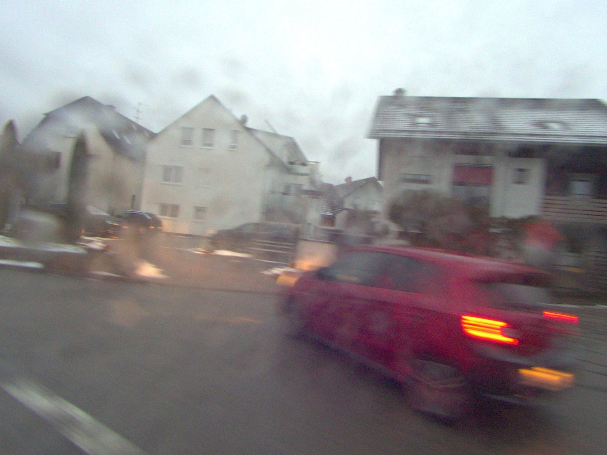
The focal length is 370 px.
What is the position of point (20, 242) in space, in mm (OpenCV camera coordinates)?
(-8336, 422, 11101)

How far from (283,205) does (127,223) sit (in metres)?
10.9

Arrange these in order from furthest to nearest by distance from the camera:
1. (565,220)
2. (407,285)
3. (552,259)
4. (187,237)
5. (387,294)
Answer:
(187,237)
(565,220)
(552,259)
(407,285)
(387,294)

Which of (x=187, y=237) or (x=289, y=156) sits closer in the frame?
(x=187, y=237)

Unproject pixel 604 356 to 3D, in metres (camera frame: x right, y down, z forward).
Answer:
(4.95, 2.04, 6.03)

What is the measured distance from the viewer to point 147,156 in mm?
29833

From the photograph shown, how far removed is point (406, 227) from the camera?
13.3 m

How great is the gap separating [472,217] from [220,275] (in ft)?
32.1

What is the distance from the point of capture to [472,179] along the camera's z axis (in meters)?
18.1

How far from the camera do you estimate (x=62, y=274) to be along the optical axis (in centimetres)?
831

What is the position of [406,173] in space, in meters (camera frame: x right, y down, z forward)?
(5.28, -2.63, 19.17)

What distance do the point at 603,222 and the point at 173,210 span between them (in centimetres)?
3047

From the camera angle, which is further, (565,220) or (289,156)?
(289,156)

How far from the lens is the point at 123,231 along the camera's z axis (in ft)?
68.0

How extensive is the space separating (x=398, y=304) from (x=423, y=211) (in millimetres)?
10681

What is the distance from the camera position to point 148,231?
1008 inches

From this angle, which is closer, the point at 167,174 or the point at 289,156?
the point at 167,174

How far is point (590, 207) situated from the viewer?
1879 centimetres

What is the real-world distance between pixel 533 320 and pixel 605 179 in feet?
67.8

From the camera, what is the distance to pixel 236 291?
9.23m

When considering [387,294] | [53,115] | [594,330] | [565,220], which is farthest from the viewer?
[53,115]

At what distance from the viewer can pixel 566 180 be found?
62.5 ft

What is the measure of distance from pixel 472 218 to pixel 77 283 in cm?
1317
